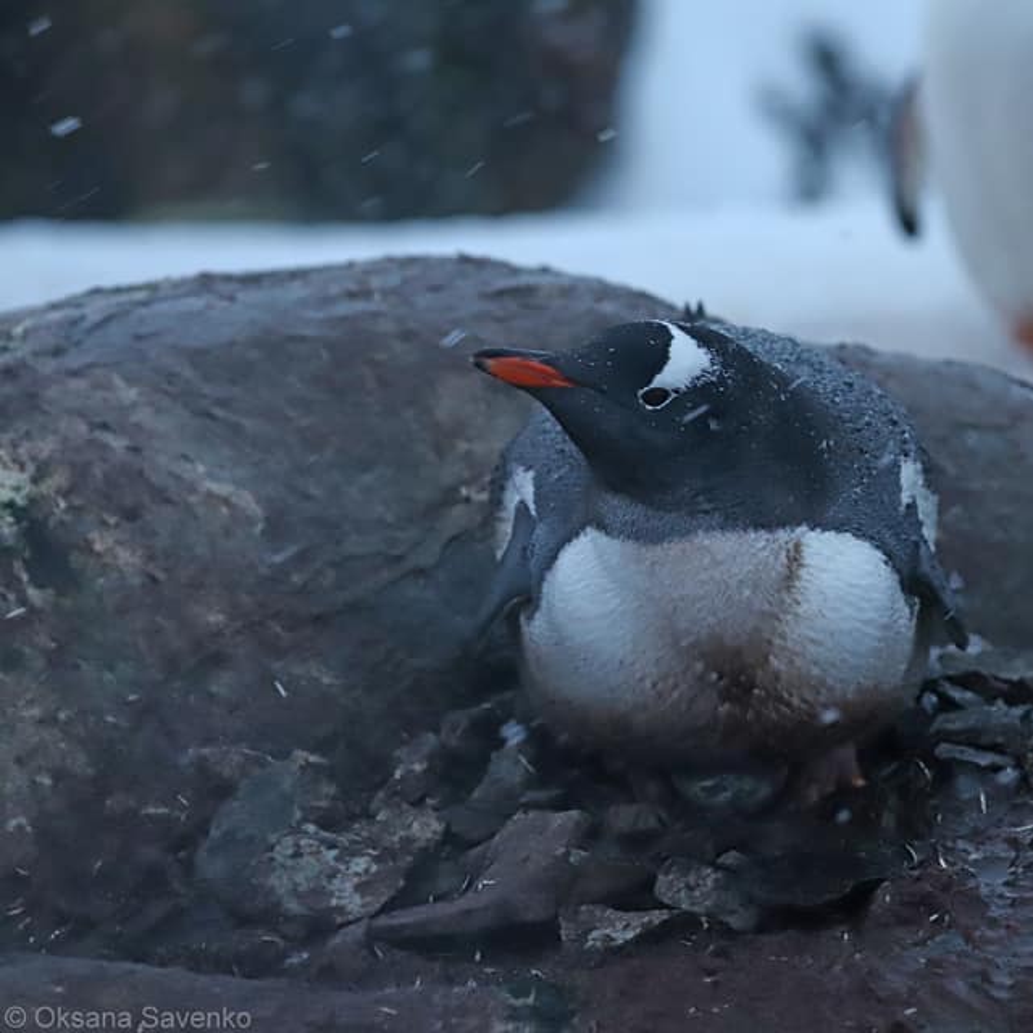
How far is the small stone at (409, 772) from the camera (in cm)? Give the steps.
Edges: (426, 731), (407, 803)
Real size: about 3.3 cm
Size in pixels = sqrt((426 - 407)^2 + (803 - 731)^2) = 74 px
Focal length: about 20840 px
Depth = focal length * real size / size in pixels = 20840 * 3.3 / 74 = 929.4 cm
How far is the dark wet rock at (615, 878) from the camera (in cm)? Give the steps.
Edges: (570, 875), (654, 873)
Real size: about 3.7 cm
Size in pixels = sqrt((654 - 570)^2 + (875 - 873)^2) = 84 px
Depth = focal length * real size / size in pixels = 20840 * 3.7 / 84 = 918.0 cm
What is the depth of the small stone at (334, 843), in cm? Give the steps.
Edges: (218, 809), (400, 891)
Real size: about 8.8 cm
Size in pixels = sqrt((400 - 218)^2 + (891 - 809)^2) = 200 px
Depth = focal length * real size / size in pixels = 20840 * 8.8 / 200 = 917.0 cm
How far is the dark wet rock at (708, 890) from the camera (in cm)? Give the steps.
Edges: (655, 877), (762, 916)
Real size: about 5.0 cm
Size in pixels = sqrt((762 - 655)^2 + (916 - 877)^2) = 114 px
Depth = focal length * real size / size in pixels = 20840 * 5.0 / 114 = 914.0 cm
